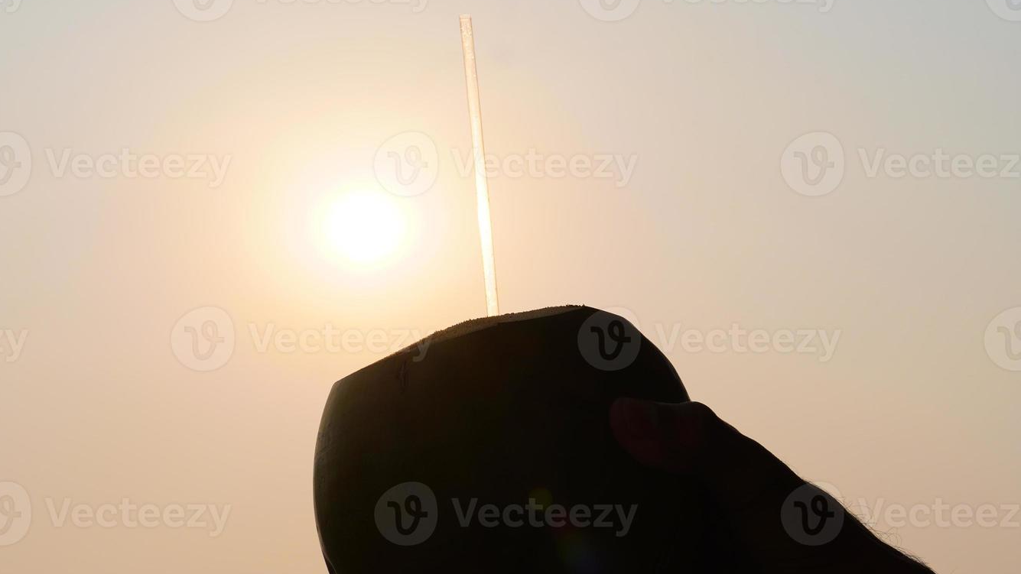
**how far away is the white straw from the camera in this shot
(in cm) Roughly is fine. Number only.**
49

